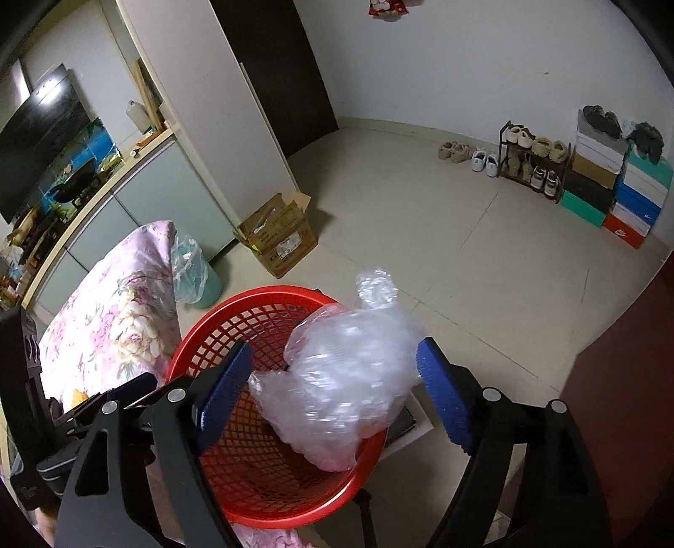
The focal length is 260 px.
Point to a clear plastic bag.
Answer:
[346,379]

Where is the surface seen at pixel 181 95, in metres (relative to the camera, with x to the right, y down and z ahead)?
(-0.543, -0.643, 0.626)

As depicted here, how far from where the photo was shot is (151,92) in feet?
2.265

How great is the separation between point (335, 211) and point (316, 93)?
4.333 ft

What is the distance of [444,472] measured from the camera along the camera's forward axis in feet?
1.800

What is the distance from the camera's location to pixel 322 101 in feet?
6.231

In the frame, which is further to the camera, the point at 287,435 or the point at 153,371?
the point at 153,371

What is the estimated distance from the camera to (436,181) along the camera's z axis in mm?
1296

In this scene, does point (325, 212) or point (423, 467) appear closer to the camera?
point (423, 467)

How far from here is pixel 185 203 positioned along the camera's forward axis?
1.095 meters

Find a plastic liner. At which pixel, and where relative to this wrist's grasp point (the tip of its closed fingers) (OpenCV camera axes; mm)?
[194, 269], offset (-635, -68, 923)

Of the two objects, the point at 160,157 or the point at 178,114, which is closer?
the point at 178,114

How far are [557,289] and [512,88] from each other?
43.32 inches

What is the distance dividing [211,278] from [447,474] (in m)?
1.244

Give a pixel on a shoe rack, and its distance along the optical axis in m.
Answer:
[530,160], 0.974 m

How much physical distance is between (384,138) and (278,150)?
1.087m

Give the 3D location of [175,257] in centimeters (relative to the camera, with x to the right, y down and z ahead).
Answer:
(-72.6, -8.7, 102.0)

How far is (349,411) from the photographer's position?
0.120m

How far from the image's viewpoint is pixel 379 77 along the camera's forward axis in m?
1.469

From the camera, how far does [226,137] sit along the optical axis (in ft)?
2.758
